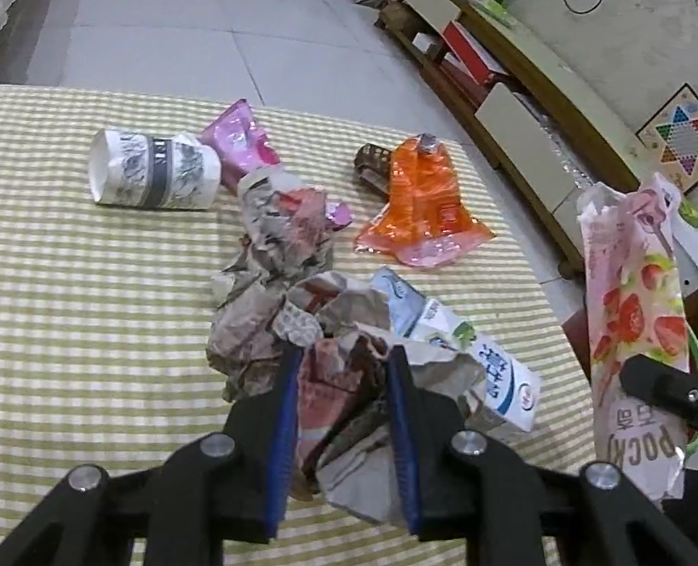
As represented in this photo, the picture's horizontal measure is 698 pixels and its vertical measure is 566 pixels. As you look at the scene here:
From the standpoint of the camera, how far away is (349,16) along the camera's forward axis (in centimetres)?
186.3

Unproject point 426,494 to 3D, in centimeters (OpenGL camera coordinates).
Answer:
(1.3, -3.7, -7.0)

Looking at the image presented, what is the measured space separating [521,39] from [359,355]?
66.87 inches

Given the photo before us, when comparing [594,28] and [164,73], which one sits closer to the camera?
[164,73]

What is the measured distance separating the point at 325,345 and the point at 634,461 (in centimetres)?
15.2

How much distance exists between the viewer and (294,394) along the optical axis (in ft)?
0.337

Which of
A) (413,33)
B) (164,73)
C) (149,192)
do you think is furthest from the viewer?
(413,33)

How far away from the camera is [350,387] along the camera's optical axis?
4.50 inches

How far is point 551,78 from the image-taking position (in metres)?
1.212

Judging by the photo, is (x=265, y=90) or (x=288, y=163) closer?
(x=288, y=163)

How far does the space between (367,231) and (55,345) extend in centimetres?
24.2

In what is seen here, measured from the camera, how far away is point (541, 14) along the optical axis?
153.3 cm

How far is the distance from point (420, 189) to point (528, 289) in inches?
6.39

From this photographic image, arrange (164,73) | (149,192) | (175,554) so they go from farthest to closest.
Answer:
(164,73) → (149,192) → (175,554)

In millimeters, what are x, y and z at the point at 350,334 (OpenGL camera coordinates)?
(0, -14, -118)

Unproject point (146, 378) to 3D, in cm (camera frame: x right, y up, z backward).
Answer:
(-11.4, -5.6, -23.0)

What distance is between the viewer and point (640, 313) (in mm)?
175

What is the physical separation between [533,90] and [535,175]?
0.950ft

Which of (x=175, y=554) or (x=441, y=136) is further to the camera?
(x=441, y=136)

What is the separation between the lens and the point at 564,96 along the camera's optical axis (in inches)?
46.30

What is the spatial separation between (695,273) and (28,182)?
1.409 m

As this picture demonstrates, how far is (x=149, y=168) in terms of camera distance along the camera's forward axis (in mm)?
265

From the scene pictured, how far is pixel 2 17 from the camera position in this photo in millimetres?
499
